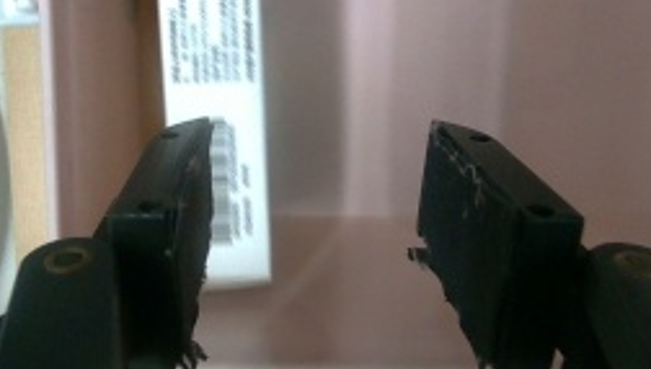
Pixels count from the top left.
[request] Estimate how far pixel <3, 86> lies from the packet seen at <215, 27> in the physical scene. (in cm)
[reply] 15.8 cm.
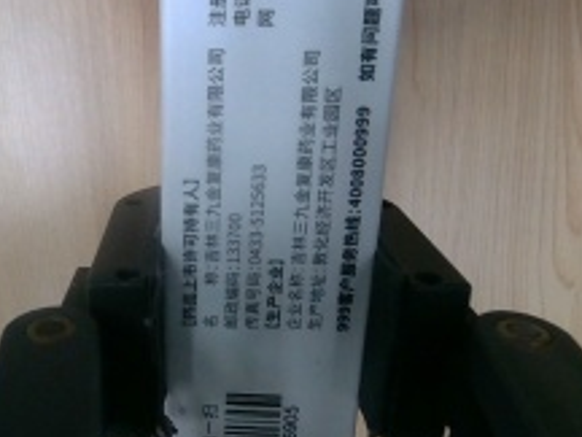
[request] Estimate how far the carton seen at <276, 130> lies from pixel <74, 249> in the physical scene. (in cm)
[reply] 27.0 cm.
